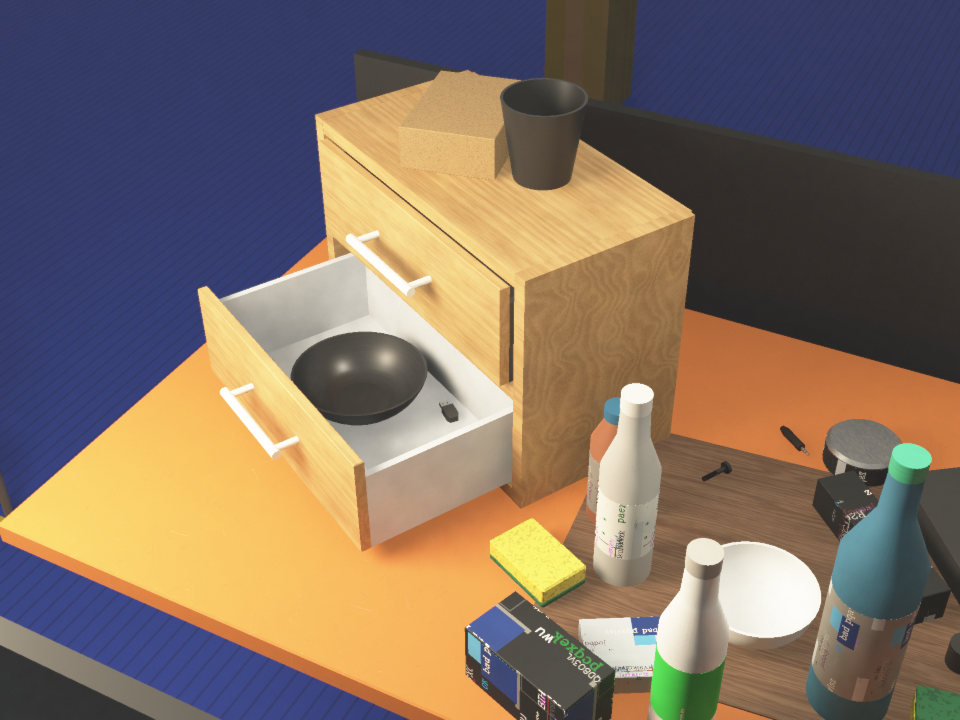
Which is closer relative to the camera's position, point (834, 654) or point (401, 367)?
point (834, 654)

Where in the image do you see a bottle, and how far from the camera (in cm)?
(691, 641), 104.6 cm

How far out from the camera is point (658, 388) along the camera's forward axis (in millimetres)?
1413

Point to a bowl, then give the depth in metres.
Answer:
(360, 376), 1.528 metres

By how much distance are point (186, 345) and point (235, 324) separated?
183.9cm

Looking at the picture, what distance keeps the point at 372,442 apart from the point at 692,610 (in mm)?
513

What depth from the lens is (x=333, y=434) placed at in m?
1.270

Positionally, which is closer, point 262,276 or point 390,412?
point 390,412

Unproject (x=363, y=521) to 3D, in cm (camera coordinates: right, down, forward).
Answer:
(-11.9, 16.4, 128.3)

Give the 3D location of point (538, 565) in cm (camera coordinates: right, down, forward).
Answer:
(5.9, 20.9, 128.0)

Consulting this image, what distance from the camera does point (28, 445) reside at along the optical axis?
2.899 m

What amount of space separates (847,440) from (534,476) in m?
0.359

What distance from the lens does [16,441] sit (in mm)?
2911

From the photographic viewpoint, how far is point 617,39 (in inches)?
158.83

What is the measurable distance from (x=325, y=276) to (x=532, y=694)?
0.645 metres

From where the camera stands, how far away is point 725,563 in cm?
127.5

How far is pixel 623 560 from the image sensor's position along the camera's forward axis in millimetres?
1267

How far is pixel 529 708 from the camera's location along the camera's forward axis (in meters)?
1.135

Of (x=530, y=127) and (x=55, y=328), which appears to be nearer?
(x=530, y=127)
